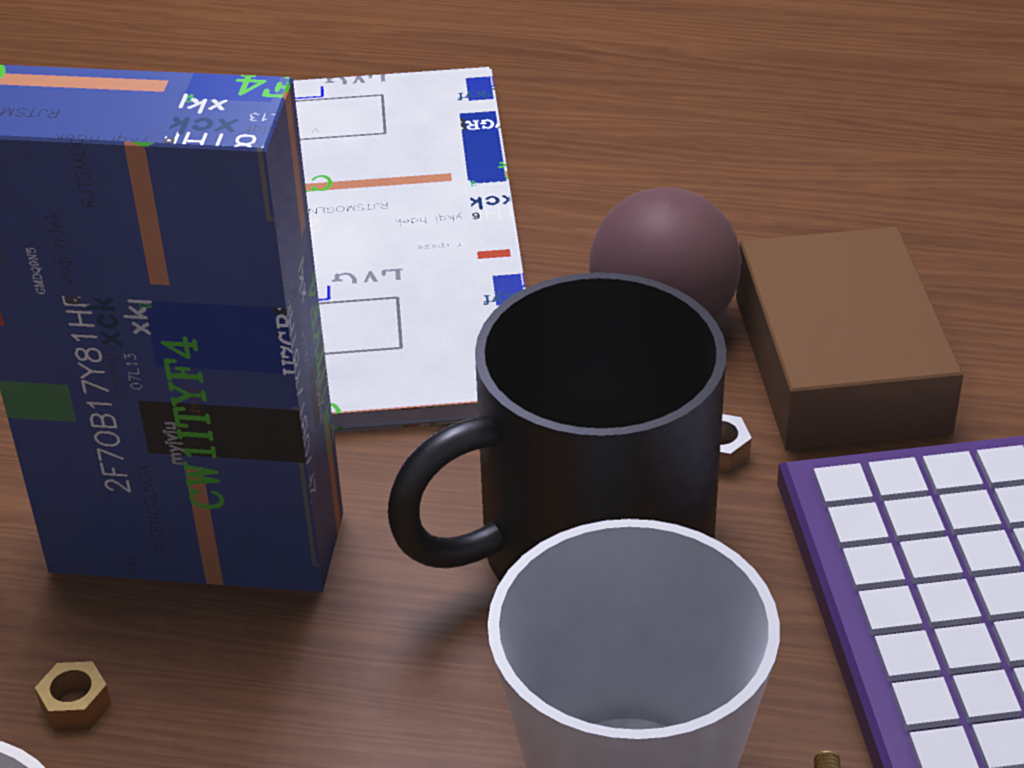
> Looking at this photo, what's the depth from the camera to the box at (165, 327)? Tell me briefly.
Somewhere near 57.5 centimeters.
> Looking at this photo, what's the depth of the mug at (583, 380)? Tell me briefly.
Somewhere near 66.3 centimeters.
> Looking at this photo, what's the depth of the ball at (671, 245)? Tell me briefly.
Somewhere near 70.0 centimeters.
